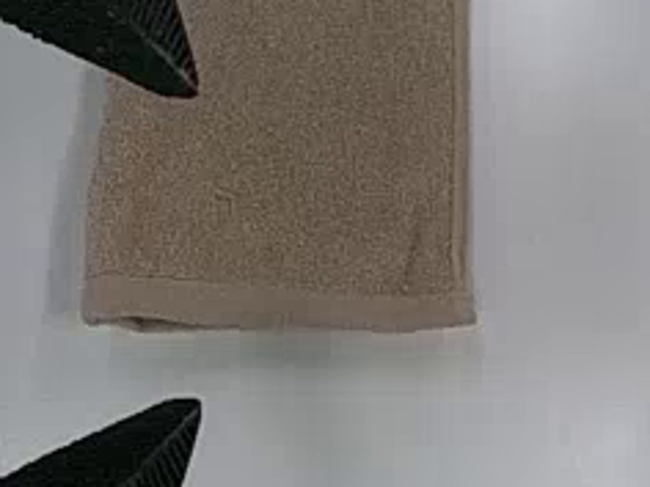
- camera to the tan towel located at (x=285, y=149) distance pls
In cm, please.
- About 28.6 cm.
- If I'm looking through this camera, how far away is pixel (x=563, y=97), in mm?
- About 326 mm.
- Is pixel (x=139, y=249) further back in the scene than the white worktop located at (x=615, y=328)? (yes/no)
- No.
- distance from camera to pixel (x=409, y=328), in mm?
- About 265 mm.
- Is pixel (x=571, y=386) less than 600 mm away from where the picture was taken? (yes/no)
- Yes.
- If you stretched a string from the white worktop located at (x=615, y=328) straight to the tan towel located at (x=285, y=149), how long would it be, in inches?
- About 7.6 in.
